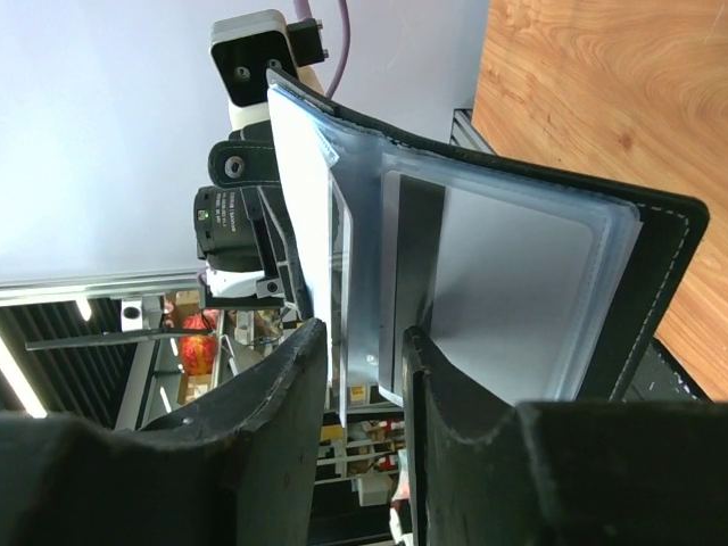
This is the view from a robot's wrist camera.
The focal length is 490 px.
Question: distance camera point (0, 233)
Answer: around 31.9 inches

Question: depth of point (84, 108)
Answer: around 27.8 inches

Question: Work out how far point (51, 367) is from the camera's viewpoint.
Answer: around 143.4 inches

